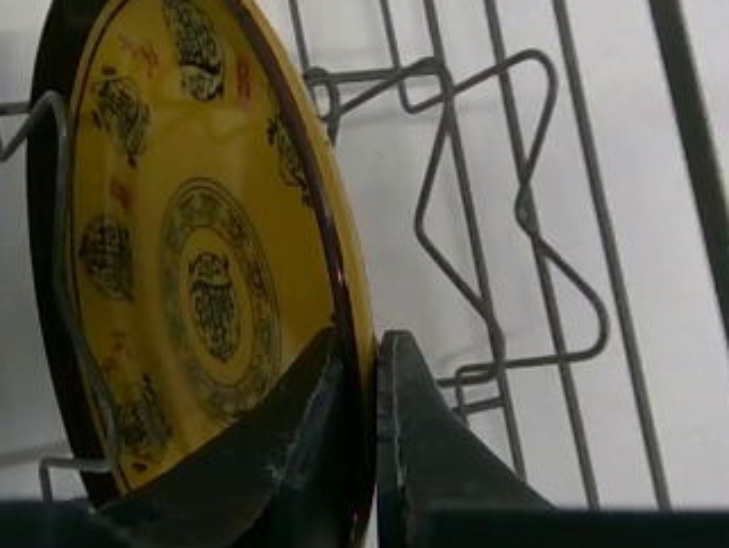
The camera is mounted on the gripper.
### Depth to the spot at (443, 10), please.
The camera is 312 mm from the spot at (443, 10).

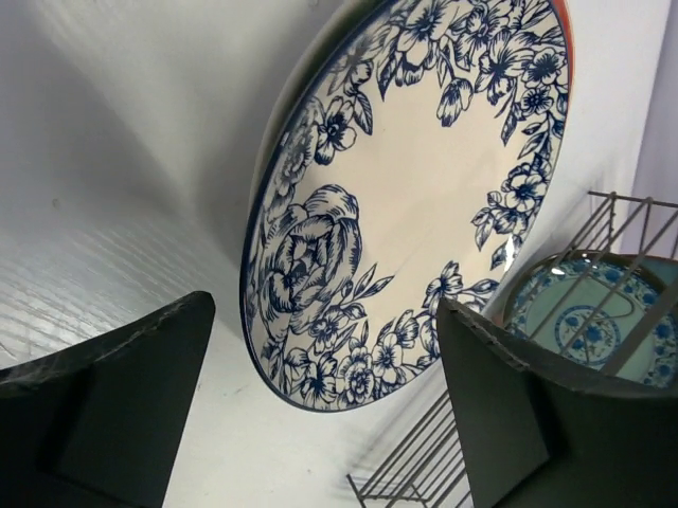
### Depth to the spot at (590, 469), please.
The camera is 61 mm from the spot at (590, 469).

